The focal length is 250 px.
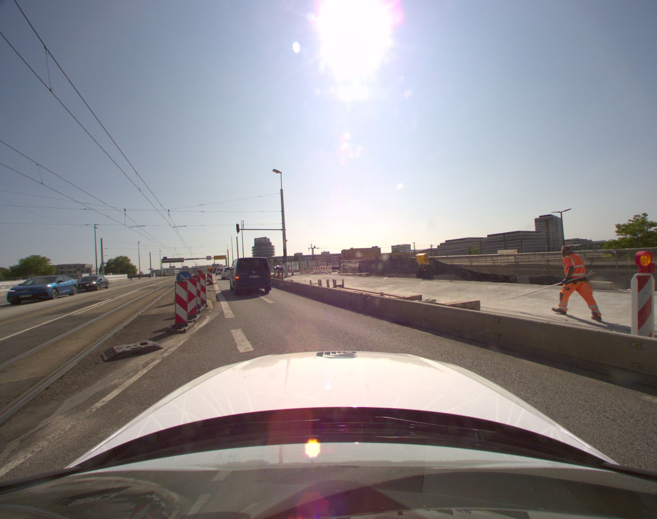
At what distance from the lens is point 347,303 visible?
27.4 feet

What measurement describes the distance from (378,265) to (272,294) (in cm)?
1178

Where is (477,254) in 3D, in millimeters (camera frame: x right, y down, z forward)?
(8268, -199, 14102)

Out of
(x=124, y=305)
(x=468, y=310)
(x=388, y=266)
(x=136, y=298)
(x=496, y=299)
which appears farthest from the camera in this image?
(x=388, y=266)

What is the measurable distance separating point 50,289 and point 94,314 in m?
12.0

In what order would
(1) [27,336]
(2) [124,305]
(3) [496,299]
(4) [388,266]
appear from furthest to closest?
(4) [388,266], (2) [124,305], (3) [496,299], (1) [27,336]

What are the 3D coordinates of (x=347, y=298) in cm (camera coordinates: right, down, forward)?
(48, 137, 832)

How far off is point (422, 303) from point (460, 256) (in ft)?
36.1

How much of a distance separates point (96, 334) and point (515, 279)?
53.2 ft

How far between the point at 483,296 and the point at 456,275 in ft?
21.2

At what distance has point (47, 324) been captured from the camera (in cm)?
746

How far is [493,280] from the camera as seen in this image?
43.7ft

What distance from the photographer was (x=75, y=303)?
12.5m

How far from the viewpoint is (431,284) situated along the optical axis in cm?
1335

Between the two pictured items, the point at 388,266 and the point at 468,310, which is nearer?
the point at 468,310

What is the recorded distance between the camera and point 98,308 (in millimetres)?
10350

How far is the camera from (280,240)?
27.9m

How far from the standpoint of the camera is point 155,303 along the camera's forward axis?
10.7 metres

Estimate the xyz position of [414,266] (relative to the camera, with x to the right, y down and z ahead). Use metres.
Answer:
(6.00, 0.66, 18.22)

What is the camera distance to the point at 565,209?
28.6m

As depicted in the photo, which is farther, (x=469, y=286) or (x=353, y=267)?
(x=353, y=267)

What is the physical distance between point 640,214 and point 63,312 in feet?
209

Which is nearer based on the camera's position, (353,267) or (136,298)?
(136,298)
